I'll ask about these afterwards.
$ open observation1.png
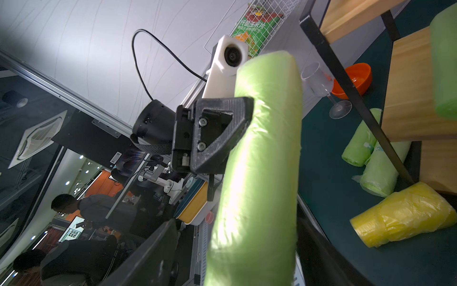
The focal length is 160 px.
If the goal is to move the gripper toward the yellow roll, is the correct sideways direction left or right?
Right.
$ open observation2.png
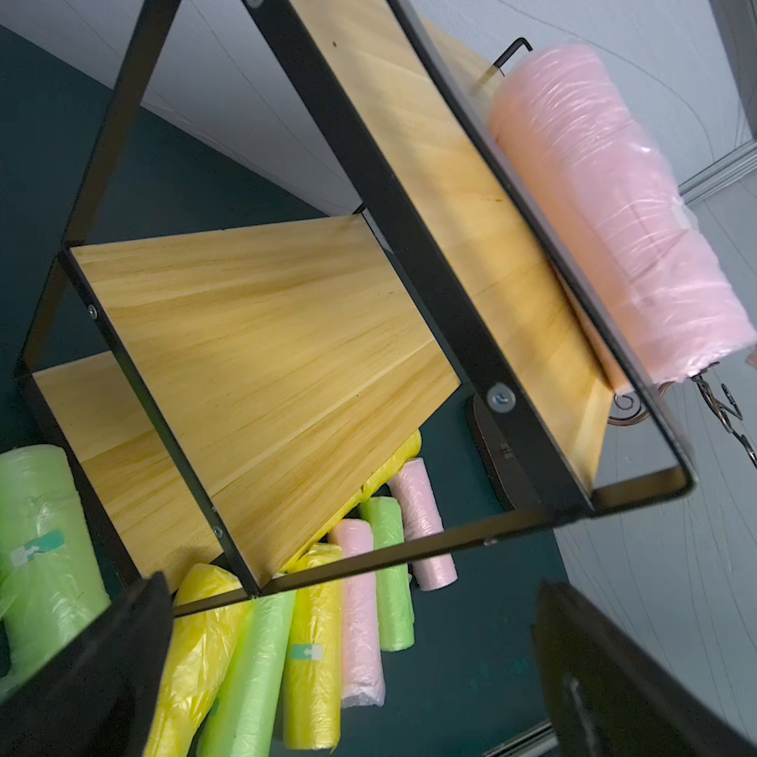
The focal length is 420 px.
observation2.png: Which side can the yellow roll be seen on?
Left.
